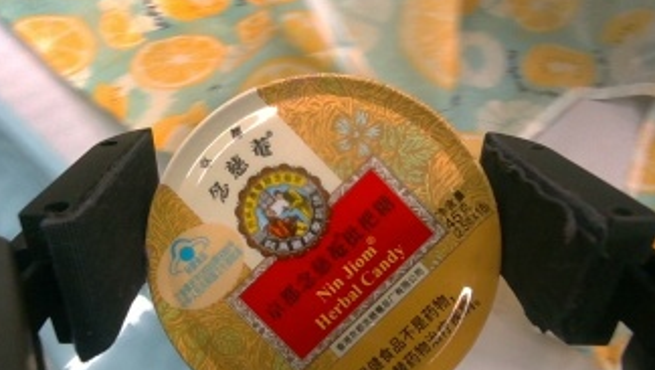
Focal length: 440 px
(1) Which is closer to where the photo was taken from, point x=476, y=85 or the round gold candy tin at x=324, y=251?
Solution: Comparing point x=476, y=85 with the round gold candy tin at x=324, y=251, the nearer to the camera is the round gold candy tin at x=324, y=251.
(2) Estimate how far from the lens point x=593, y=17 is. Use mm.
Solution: Seen from the camera, point x=593, y=17 lies at a depth of 315 millimetres.
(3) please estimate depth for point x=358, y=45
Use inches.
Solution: The distance between the lens and point x=358, y=45 is 11.3 inches.
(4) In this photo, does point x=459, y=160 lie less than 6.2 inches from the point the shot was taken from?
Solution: Yes.
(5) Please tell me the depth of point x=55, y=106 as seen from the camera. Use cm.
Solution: The camera is separated from point x=55, y=106 by 22.9 centimetres.
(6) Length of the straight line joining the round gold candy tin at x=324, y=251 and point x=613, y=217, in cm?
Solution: The distance from the round gold candy tin at x=324, y=251 to point x=613, y=217 is 4.3 centimetres.
